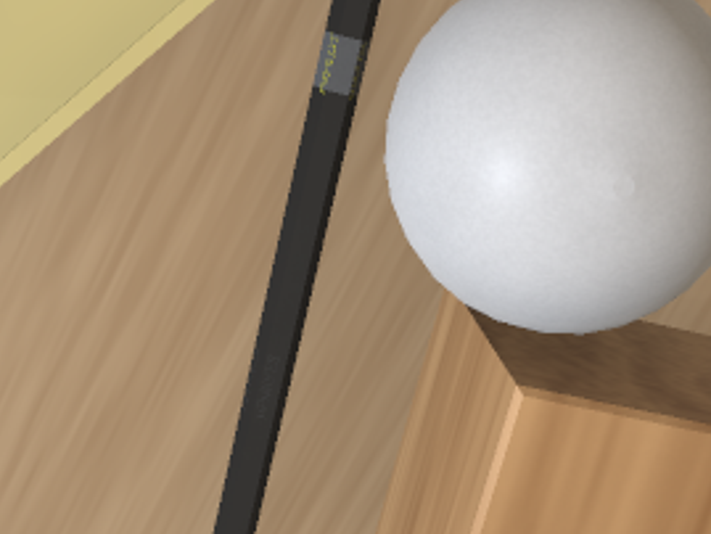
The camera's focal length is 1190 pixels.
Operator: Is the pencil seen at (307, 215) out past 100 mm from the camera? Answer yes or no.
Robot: yes
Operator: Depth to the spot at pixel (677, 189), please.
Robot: around 163 mm
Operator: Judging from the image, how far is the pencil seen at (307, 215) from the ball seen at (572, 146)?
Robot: around 61 mm
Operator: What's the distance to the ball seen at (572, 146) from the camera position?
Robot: around 160 mm
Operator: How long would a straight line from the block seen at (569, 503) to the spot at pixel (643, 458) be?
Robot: around 12 mm
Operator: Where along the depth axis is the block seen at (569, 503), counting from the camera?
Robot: around 170 mm
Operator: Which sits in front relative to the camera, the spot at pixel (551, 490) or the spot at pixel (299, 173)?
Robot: the spot at pixel (551, 490)
